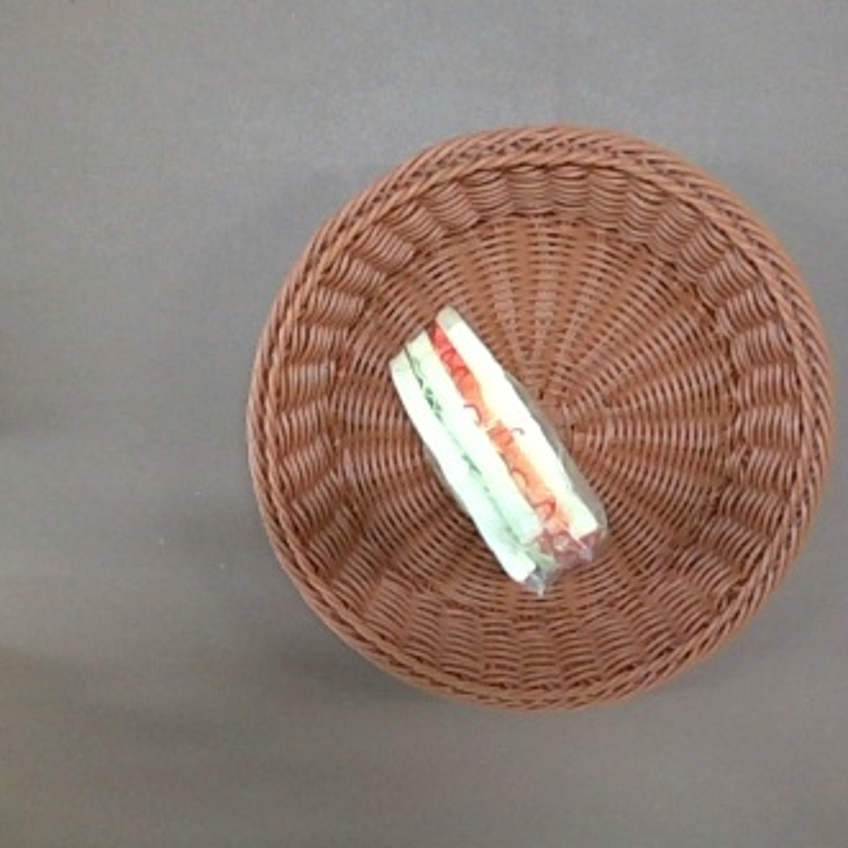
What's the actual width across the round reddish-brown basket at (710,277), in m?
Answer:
0.290 m
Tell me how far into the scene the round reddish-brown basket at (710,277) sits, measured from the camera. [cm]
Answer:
50.4 cm
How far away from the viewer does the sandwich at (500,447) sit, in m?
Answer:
0.458 m
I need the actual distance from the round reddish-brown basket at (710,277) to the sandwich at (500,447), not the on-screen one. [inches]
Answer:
5.9 in
